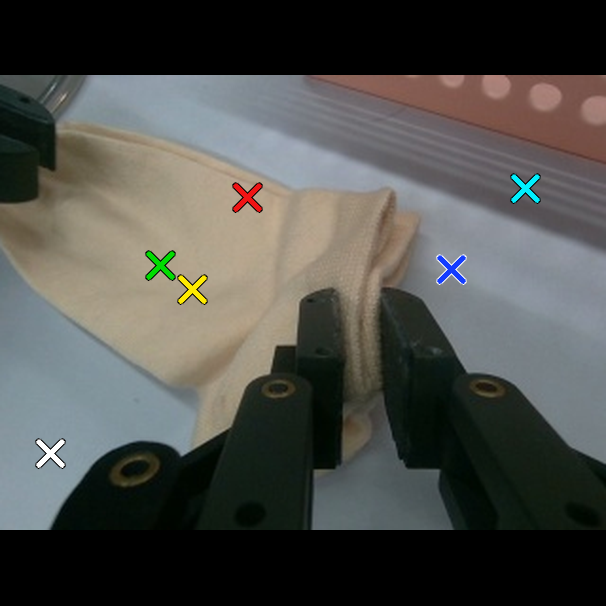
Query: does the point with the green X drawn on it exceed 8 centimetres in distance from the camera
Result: Yes.
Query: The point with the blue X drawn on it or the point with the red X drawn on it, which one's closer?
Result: The point with the blue X drawn on it.
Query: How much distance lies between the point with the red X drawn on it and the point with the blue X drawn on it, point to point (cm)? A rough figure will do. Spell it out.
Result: Eight centimetres.
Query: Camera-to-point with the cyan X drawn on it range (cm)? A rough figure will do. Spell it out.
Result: Thirteen centimetres.
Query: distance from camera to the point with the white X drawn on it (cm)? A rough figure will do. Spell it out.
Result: Fifteen centimetres.
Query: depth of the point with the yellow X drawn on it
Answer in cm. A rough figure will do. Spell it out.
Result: Fifteen centimetres.
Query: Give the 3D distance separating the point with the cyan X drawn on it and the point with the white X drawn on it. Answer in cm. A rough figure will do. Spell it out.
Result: Nineteen centimetres.
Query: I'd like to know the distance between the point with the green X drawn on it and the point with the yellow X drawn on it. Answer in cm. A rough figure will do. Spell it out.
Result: Two centimetres.
